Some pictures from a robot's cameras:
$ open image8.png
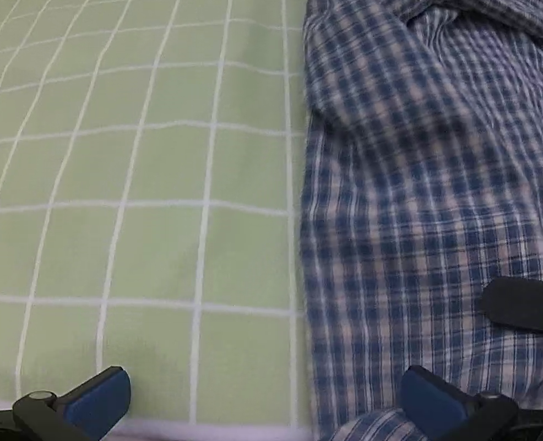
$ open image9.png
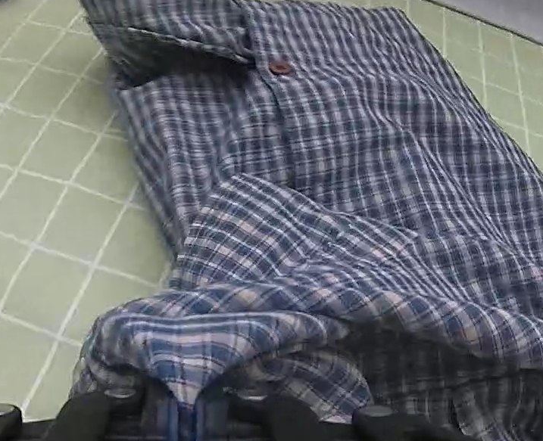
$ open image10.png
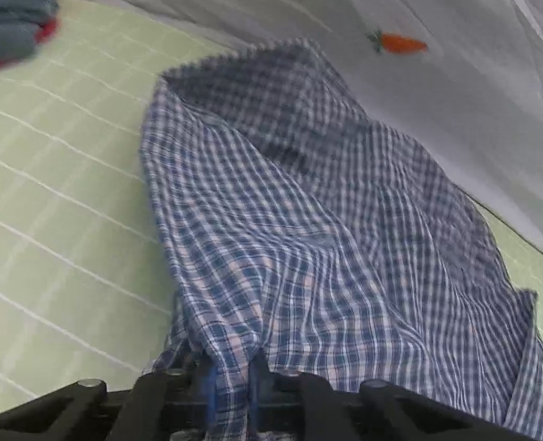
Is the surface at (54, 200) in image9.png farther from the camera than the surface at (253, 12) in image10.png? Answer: no
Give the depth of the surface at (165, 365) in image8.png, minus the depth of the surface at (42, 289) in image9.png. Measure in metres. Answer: -0.091 m
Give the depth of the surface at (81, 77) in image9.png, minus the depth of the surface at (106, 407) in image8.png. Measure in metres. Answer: 0.239 m
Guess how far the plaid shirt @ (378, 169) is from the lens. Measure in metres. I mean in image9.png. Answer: approx. 0.329 m
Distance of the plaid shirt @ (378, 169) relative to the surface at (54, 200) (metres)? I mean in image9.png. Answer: approx. 0.181 m
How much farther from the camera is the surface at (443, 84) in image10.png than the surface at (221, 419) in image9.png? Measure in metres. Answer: 0.321 m
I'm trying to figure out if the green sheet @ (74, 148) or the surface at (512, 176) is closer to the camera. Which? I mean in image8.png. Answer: the surface at (512, 176)
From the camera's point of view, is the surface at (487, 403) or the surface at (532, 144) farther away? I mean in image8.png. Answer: the surface at (532, 144)
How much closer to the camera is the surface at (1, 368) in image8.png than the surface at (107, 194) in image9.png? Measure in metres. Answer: 0.141 m
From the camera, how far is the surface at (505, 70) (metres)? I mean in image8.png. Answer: approx. 0.262 m
